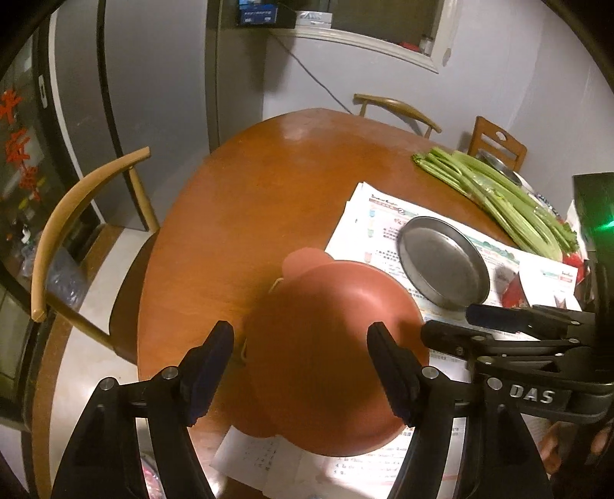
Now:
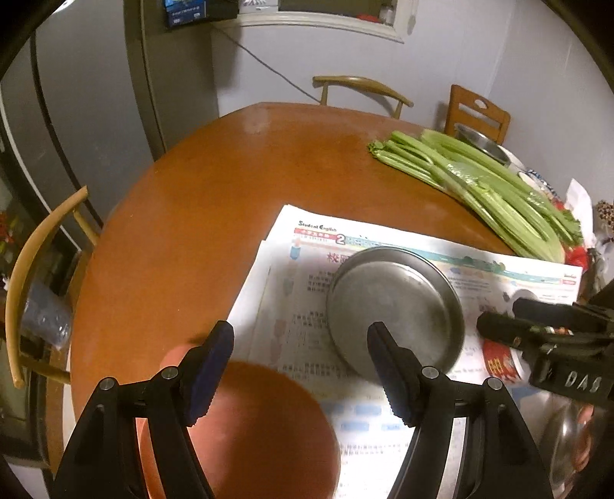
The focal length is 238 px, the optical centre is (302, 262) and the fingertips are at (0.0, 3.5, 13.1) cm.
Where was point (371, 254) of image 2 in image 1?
[425, 221]
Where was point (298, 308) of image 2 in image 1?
[378, 246]
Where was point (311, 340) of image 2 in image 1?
[389, 268]
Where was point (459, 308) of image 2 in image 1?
[485, 270]
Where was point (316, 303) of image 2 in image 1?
[390, 245]
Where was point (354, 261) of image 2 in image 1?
[414, 224]
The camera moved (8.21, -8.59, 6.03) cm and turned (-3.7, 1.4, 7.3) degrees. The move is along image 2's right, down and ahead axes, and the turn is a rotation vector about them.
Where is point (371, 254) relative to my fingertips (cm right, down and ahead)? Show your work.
Match in image 1: (425, 221)
Lens distortion: too large to triangulate
Depth by eye ≈ 22.6 cm
Right of the camera ≈ 6.7 cm
Down from the camera ≈ -0.8 cm
From the fingertips = (right, down, depth) - fingertips = (6.7, -0.8, 22.6) - (0.0, 3.5, 13.1) = (6.7, -4.3, 9.5) cm
Would the fingertips close on that exact spot? no
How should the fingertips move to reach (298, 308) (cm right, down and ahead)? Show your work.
Match in image 1: (378, 246)
Lens distortion: small
Corrected for the turn = (378, 246) rotated by (3.7, -1.4, -7.3) degrees = (369, 221)
Disparity in y = 221 - 308 = -87 px
Pixels from centre = 221 - 262 = -41 px
Depth = (focal length · move down - pixels from centre · move ahead) / disparity = (238 · (-8.59) - (-41) · 6.03) / (-87) = (-2044.42 - (-247.23)) / (-87) = -1797.19 / (-87) = 20.7 cm
Right of the camera = (x - centre x) · depth / focal length = (298 - 302) · 20.7 / 238 = -0.3 cm
Down from the camera = (y - centre y) · depth / focal length = (308 - 262) · 20.7 / 238 = 4.0 cm
From the fingertips = (right, down, depth) - fingertips = (-0.3, 4.0, 20.7) - (0.0, 3.5, 13.1) = (-0.3, 0.5, 7.6) cm
Would the fingertips close on that exact spot? no
